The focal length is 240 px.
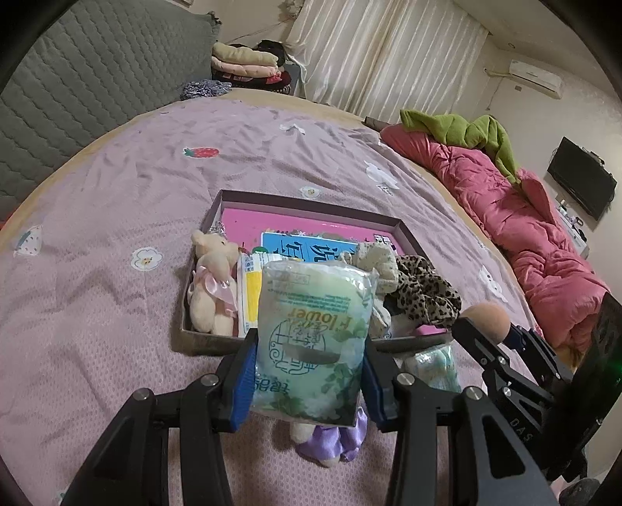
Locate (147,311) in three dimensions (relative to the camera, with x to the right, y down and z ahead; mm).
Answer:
(-150, 36, 184)

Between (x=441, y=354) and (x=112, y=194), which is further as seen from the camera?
(x=112, y=194)

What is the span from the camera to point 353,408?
9.2 centimetres

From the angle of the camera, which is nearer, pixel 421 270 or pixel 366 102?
pixel 421 270

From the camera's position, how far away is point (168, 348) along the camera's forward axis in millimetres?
166

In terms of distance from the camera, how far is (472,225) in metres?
0.65

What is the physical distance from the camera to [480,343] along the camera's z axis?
0.13m

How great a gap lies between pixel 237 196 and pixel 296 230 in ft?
0.33

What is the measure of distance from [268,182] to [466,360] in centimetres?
41.1

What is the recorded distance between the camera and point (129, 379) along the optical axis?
0.430 feet

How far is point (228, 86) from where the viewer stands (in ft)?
3.45

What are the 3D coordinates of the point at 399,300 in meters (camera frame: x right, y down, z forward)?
(0.094, 0.029, 0.233)

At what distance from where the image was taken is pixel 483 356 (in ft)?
0.40

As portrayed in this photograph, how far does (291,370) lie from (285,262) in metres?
0.05

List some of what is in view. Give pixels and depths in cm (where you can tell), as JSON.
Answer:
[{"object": "mauve bedspread", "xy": [117, 218], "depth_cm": 23.0}, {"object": "green tissue pack", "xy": [313, 343], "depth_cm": 9.8}, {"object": "shallow box", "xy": [311, 204], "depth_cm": 35.2}, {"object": "leopard scrunchie", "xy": [424, 290]}, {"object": "pink-dressed teddy", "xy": [214, 280], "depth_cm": 17.8}, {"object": "rolled pink duvet", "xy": [537, 241]}]

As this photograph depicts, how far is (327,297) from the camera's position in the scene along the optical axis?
0.331ft

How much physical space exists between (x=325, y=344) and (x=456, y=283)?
1.178ft

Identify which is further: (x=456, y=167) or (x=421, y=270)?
(x=456, y=167)
